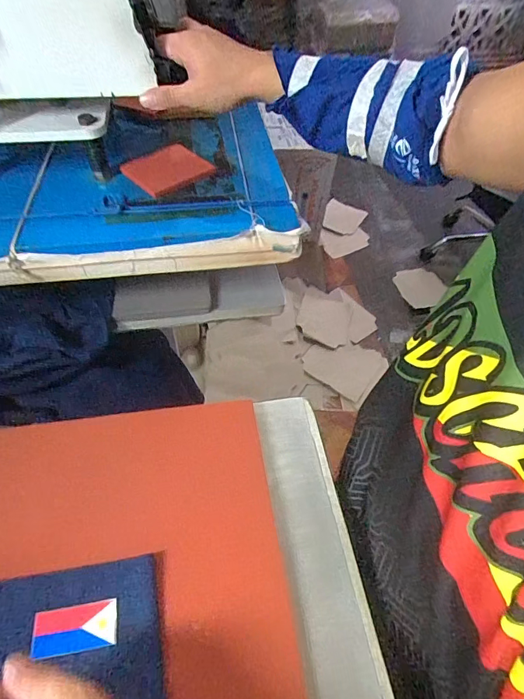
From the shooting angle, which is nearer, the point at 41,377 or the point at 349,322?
the point at 41,377

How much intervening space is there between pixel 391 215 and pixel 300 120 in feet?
6.935

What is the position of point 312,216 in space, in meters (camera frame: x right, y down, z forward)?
(0.198, -0.523, 1.609)

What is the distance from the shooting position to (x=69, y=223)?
45.2 cm

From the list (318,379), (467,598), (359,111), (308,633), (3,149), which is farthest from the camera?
(318,379)

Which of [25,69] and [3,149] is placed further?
[25,69]

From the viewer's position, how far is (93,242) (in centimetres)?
44.1

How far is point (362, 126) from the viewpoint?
0.396 metres

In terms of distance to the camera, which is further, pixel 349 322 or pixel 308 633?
pixel 349 322

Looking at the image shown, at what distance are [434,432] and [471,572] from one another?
0.082 m

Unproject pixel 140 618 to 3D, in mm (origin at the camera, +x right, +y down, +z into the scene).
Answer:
(-100, 223, 339)

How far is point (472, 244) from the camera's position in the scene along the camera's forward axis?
2.060 m

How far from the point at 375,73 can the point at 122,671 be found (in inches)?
21.73

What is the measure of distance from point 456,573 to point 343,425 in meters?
1.233

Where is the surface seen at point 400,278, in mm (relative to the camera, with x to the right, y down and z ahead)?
(676, -350, 2009)

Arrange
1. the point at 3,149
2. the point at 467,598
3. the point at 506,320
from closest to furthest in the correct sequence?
the point at 506,320 → the point at 467,598 → the point at 3,149

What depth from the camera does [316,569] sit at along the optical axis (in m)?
0.379

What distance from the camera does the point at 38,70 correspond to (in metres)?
0.526

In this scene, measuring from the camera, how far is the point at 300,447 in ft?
1.477

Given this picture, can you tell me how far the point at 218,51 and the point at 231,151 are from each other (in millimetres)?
148

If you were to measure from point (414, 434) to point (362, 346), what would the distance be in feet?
4.723

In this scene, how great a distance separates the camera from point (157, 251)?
0.460 m

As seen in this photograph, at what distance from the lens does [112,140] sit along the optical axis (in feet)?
1.654
